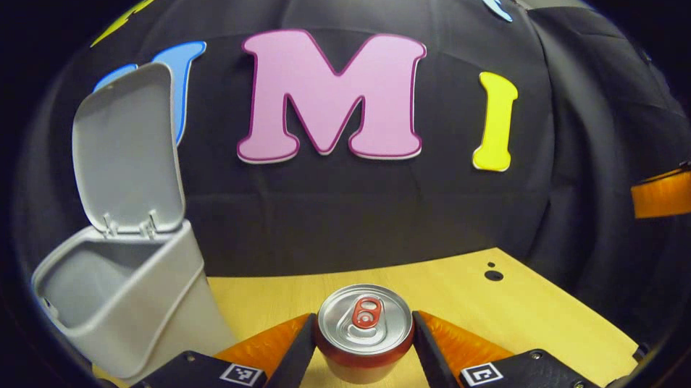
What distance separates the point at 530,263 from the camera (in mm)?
618

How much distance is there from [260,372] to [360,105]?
440 millimetres

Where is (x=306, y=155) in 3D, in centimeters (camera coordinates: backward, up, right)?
(-42.2, 8.2, -7.2)

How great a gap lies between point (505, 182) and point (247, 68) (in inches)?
26.81

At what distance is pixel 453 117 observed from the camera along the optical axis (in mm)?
441

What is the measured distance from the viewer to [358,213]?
0.488 metres

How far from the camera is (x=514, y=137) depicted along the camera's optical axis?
0.482 m

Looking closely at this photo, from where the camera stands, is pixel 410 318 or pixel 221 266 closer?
pixel 410 318

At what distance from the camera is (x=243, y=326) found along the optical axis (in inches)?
13.92

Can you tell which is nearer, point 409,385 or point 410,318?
point 410,318

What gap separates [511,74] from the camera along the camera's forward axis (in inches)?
16.86

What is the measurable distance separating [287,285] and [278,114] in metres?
0.421

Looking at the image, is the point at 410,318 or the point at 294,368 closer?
the point at 294,368

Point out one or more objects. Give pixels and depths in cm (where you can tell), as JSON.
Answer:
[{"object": "red pop can", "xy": [363, 357], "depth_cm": 9.7}, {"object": "bin", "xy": [116, 303]}]

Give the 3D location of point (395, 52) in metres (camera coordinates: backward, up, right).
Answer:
(-0.376, 0.325, 0.090)

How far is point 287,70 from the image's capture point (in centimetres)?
35.9

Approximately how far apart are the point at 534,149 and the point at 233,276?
0.930 meters

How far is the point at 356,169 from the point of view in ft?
1.476
